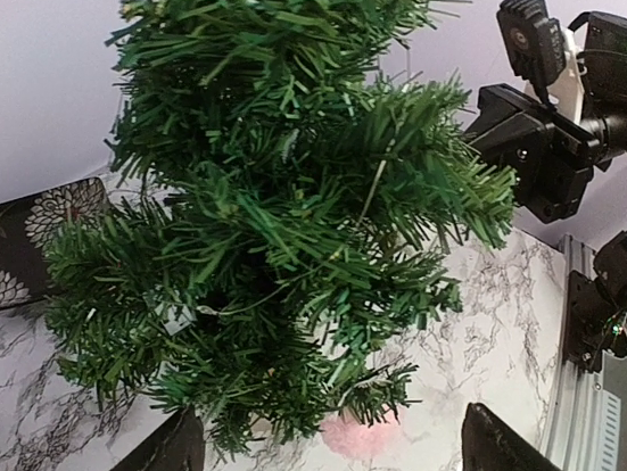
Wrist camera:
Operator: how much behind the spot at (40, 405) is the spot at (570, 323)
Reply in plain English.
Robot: It's 182 mm farther away.
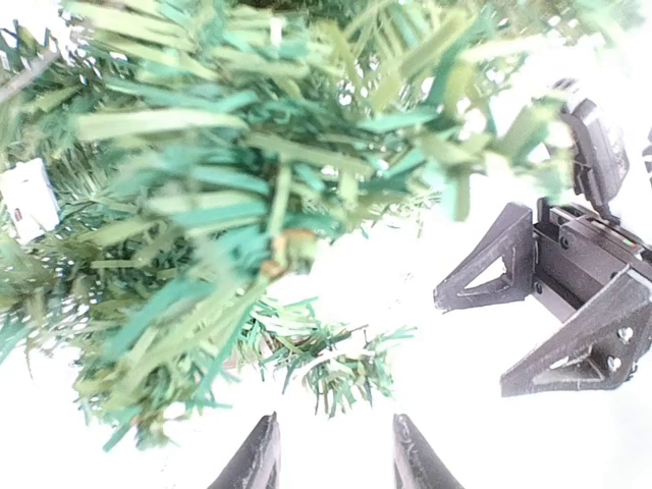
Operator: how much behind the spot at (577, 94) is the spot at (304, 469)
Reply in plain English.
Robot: It's 116 mm farther away.
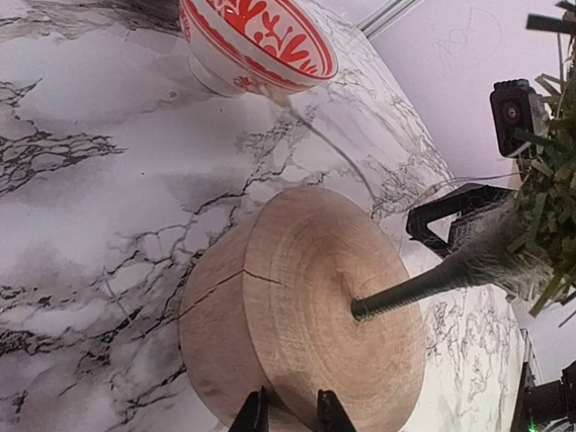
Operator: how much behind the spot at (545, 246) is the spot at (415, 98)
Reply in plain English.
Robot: It's 587 mm farther away.
